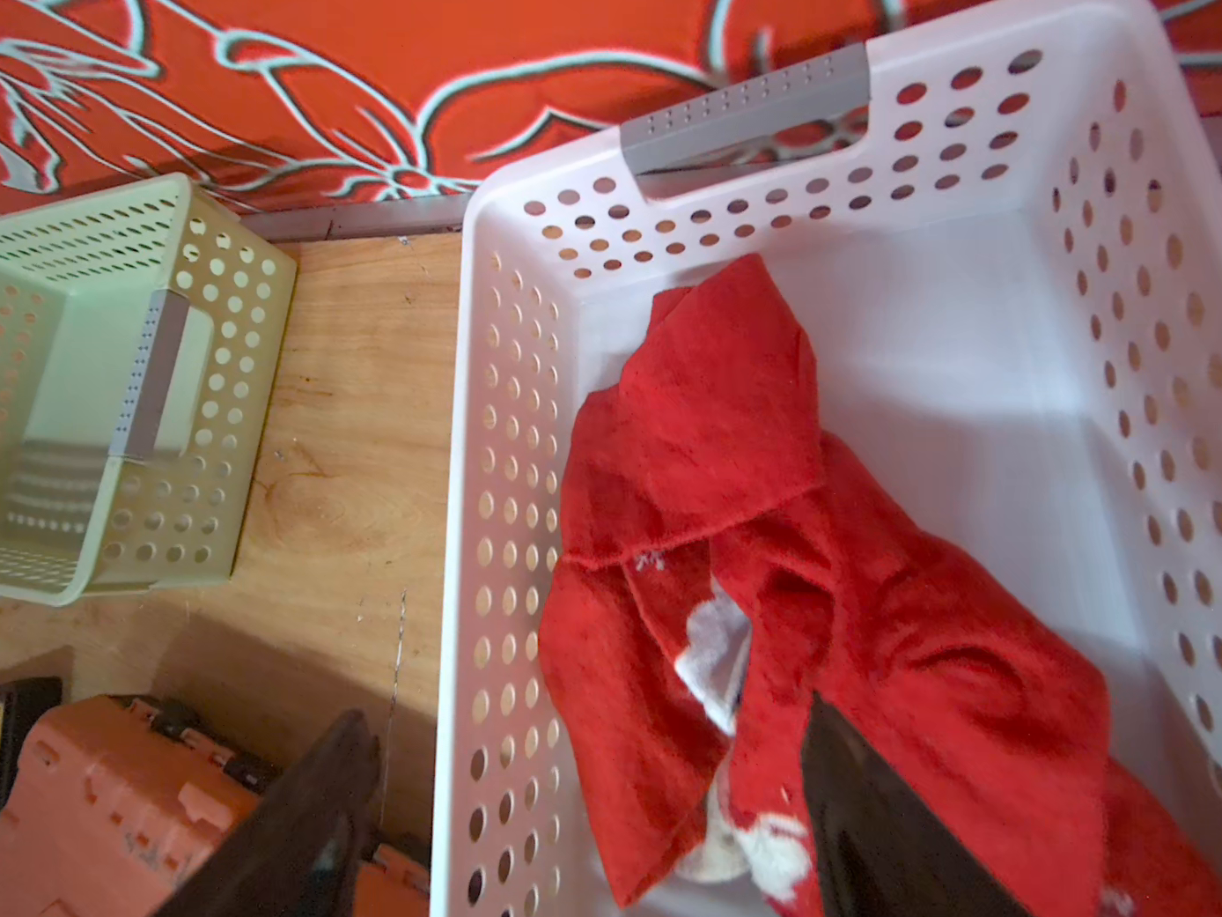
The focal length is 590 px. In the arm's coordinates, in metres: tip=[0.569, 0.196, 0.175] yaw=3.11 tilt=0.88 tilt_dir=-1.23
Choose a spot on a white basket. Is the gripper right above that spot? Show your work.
White basket: at (952, 290)
Spot straight below the gripper: (725, 686)
Gap right in the image ~ 0.087 m
Gap up in the image ~ 0.132 m
Image right, in the arm's axes = (cos(yaw), sin(yaw)) = (cos(3.11), sin(3.11)) = (-1.000, 0.032)
Image up, in the arm's axes = (-sin(yaw), cos(yaw)) = (-0.032, -1.000)
Move = gap right * image right + gap up * image up = 0.087 * (-1.000, 0.032) + 0.132 * (-0.032, -1.000) = (-0.091, -0.129) m
Goal = tip + move = (0.569, 0.196) + (-0.091, -0.129) = (0.478, 0.067) m
Distance to move = sqrt((-0.091)**2 + (-0.129)**2) = 0.158 m
Lined up (within 0.02 m)? 0.158 >= 0.02, so no
